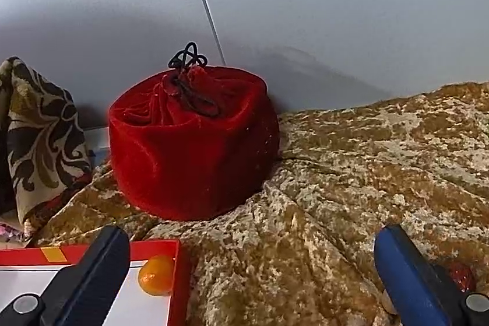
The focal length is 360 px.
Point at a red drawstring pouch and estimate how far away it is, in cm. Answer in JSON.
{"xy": [196, 131], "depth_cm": 29.3}
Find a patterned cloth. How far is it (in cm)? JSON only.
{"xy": [28, 160], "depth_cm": 34.6}
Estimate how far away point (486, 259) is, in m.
0.205
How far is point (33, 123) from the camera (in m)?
0.368
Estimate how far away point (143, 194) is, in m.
0.313
